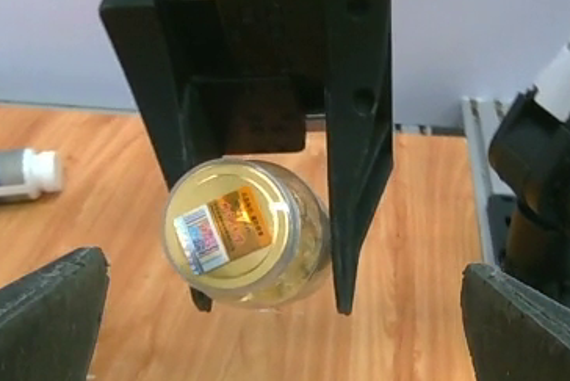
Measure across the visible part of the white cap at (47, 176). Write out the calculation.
Actual span ≈ 4.0 cm
Edge pixels: (47, 151), (47, 192)
Span in the image = 192 - 151 = 41 px
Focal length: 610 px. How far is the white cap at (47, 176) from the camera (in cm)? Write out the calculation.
Distance from the camera = focal length × actual span / span in the image = 610 × 4.0 / 41 = 59.5 cm
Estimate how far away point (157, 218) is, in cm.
58.1
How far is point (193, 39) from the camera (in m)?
0.23
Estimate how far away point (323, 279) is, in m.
0.22
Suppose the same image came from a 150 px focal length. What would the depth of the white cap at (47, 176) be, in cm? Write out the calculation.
Distance from the camera = focal length × actual span / span in the image = 150 × 4.0 / 41 = 14.6 cm
